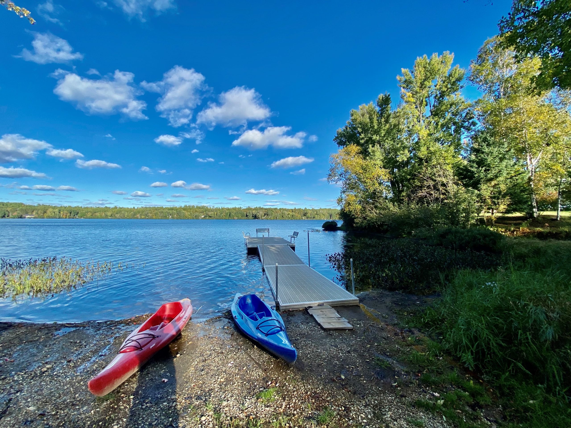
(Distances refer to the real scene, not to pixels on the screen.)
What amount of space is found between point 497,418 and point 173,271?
1335 cm

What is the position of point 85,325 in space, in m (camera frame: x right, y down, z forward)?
(-5.36, 2.99, 6.27)

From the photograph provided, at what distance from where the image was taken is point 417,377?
3.65 m

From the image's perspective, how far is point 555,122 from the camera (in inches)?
617

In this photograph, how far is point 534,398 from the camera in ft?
9.93

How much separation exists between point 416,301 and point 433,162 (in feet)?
60.6

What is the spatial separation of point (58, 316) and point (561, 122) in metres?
28.5

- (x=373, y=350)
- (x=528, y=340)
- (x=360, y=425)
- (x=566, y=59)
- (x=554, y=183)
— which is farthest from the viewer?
(x=554, y=183)

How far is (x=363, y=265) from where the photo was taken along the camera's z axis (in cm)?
1126

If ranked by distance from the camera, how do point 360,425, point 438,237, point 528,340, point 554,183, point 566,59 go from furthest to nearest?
1. point 554,183
2. point 438,237
3. point 566,59
4. point 528,340
5. point 360,425

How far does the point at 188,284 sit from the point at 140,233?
34074 mm

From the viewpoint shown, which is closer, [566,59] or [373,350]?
[373,350]

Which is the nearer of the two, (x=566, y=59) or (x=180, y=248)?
(x=566, y=59)

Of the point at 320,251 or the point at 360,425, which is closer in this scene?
the point at 360,425

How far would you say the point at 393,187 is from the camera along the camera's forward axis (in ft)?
90.4

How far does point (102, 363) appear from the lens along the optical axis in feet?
14.6

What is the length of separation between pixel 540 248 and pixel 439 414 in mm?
8800

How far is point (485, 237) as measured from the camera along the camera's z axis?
34.8 ft

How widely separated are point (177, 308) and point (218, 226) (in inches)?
2543

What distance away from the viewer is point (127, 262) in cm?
1516

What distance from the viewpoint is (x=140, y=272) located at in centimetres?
1257

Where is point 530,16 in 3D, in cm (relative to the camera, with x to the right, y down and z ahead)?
(833, -670, 795)

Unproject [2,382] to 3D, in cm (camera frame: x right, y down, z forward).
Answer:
(-470, 281, 390)
